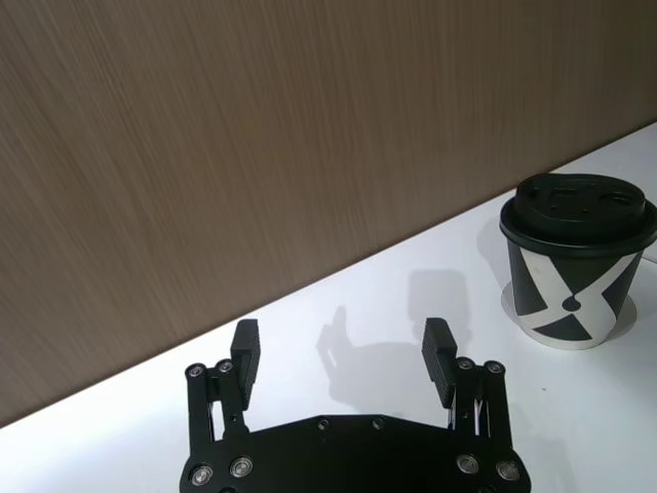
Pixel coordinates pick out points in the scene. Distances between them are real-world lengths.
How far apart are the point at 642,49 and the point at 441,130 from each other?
1.147ft

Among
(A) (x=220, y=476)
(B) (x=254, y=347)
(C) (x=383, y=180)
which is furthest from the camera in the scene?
(C) (x=383, y=180)

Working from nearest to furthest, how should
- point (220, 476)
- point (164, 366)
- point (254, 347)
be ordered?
point (220, 476), point (254, 347), point (164, 366)

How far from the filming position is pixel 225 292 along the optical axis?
1.278 feet

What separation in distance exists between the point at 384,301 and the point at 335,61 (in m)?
0.221

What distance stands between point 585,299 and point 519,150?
12.23 inches

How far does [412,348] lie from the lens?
1.075 feet

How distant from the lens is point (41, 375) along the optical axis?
343 millimetres

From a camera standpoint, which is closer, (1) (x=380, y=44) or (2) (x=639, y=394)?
(2) (x=639, y=394)

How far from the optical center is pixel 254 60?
0.320 meters

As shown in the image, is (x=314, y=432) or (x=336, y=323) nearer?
(x=314, y=432)

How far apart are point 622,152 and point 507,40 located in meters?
0.261

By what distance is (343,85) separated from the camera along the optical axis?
36.3 cm

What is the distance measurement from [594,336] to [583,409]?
5.0cm

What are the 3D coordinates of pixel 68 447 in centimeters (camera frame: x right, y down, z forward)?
(-20.5, 15.4, 31.5)

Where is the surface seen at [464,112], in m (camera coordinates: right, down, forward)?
(0.148, -0.152, 0.440)

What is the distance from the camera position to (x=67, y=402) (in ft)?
1.170

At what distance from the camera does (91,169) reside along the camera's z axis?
0.298 metres

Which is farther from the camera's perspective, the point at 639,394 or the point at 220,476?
the point at 639,394

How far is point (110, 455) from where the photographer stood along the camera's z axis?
0.300 m

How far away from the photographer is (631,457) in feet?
0.728

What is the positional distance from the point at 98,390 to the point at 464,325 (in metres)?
0.328

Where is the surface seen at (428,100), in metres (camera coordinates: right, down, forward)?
(0.102, -0.155, 0.412)
